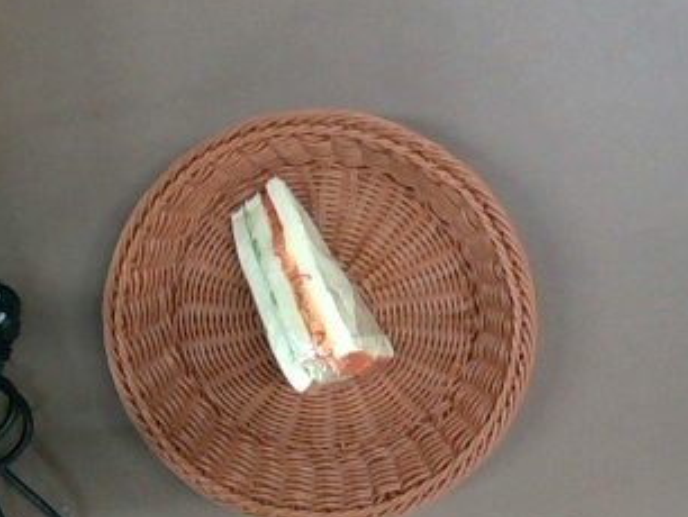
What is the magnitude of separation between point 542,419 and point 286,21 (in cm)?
34.7

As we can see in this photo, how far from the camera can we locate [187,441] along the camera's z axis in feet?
2.054

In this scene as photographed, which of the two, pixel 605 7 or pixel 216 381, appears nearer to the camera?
pixel 605 7

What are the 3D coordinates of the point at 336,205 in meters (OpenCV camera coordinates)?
(-0.005, -0.037, 0.615)

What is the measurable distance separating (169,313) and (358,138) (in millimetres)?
189

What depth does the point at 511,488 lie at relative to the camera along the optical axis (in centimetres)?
66.5

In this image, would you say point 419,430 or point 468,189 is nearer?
point 468,189

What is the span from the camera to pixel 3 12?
0.619m

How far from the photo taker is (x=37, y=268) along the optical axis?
0.651 m

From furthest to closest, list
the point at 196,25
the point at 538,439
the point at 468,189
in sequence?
the point at 538,439, the point at 196,25, the point at 468,189

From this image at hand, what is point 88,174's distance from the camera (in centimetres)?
63.7

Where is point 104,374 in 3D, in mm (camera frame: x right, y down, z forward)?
(-179, 87, 665)

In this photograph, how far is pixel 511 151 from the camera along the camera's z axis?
2.022ft

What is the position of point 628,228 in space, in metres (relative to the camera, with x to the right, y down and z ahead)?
(0.206, -0.022, 0.621)

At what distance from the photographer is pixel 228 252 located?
0.627 m

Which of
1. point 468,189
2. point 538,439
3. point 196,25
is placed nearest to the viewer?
point 468,189

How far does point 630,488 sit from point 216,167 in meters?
0.394

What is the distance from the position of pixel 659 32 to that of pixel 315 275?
11.60 inches

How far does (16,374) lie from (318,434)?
231 mm

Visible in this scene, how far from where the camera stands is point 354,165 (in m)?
0.603

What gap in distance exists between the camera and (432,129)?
616mm

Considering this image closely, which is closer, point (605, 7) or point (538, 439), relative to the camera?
point (605, 7)

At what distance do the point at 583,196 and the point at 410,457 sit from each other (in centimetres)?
22.6
